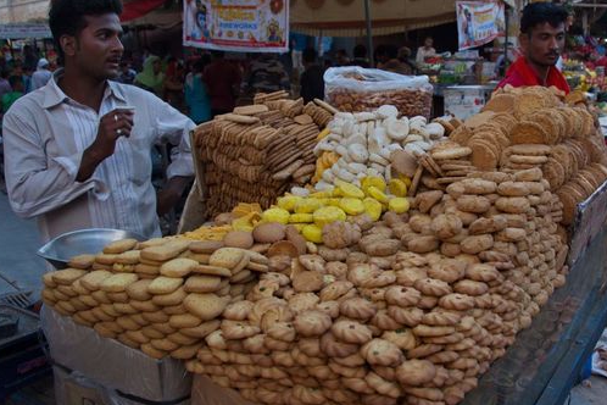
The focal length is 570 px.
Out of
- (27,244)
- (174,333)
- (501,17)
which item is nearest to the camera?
(174,333)

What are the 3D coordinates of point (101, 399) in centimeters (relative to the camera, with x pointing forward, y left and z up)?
(171, 60, -59)

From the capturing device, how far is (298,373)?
4.56 feet

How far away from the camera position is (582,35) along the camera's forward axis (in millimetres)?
16370

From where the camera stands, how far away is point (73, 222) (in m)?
2.27

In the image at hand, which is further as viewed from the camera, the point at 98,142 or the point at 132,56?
the point at 132,56

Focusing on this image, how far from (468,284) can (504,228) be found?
0.95ft

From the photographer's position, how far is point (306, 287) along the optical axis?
1654 millimetres

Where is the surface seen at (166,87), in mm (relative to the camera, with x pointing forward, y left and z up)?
(10936, 2574, 2161)

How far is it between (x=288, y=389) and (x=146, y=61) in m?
10.6

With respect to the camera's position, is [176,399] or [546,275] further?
[546,275]

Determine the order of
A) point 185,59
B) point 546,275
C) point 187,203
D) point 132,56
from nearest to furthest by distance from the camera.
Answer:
point 546,275 → point 187,203 → point 185,59 → point 132,56

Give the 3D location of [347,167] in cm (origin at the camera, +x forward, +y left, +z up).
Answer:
(236, -18, 14)

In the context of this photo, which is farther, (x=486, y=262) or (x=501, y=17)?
(x=501, y=17)

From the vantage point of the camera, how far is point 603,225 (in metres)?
2.73

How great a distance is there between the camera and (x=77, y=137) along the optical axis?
221cm

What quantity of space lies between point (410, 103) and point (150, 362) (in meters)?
2.22

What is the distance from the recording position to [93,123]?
2255 mm

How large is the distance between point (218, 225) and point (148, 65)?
31.0ft

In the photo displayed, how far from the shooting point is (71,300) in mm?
1669

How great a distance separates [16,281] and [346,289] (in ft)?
14.3

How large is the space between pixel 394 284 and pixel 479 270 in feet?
0.79

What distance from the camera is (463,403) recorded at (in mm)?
1398
